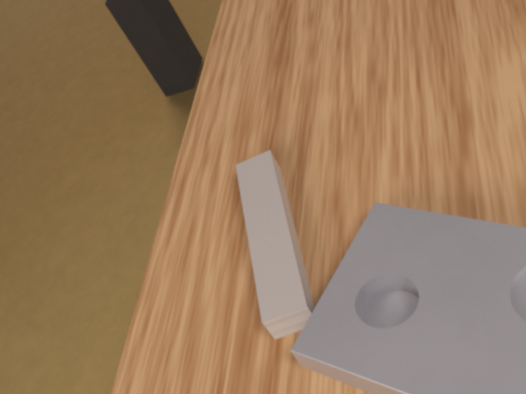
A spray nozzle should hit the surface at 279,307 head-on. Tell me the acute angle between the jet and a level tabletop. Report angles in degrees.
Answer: 90
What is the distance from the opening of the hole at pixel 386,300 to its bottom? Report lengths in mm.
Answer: 17
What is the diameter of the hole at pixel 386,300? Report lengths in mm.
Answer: 34
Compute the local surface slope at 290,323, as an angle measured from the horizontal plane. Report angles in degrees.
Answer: 90
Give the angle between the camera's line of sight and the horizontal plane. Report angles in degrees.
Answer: 41
